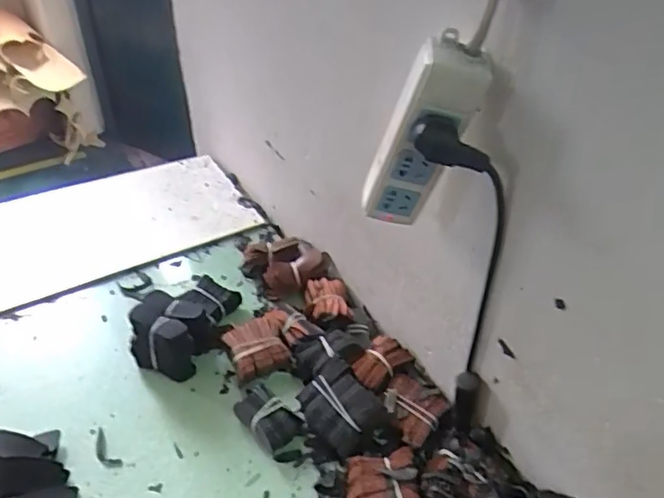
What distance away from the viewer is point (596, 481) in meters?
0.473

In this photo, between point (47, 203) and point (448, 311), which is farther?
point (47, 203)

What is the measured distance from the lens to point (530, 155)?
0.416m

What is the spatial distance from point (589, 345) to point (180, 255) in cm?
56.8

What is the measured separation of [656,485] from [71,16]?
2085 mm

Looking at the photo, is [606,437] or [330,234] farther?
[330,234]

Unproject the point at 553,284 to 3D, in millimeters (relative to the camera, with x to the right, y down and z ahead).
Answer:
(174, 28, 440)

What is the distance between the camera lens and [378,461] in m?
0.568

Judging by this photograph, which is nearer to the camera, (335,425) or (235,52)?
(335,425)

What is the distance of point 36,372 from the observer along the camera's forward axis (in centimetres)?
66.0

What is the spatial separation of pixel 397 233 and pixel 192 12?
500 mm

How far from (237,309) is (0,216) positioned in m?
0.380

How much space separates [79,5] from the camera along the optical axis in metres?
1.911

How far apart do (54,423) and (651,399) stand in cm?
55.6

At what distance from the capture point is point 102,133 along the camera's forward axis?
7.149ft

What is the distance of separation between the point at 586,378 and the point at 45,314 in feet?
2.050

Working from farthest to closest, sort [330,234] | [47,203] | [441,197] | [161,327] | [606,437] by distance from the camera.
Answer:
[47,203], [330,234], [161,327], [441,197], [606,437]

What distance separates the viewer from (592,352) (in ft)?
1.407

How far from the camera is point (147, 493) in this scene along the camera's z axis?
562 mm

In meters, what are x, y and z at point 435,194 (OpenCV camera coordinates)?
(0.095, -0.049, 0.517)

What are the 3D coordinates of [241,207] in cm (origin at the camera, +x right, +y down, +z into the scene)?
(-13.9, -6.4, 89.5)

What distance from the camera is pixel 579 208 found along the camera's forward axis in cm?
39.8

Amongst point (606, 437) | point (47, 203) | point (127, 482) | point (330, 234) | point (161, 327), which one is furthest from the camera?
point (47, 203)
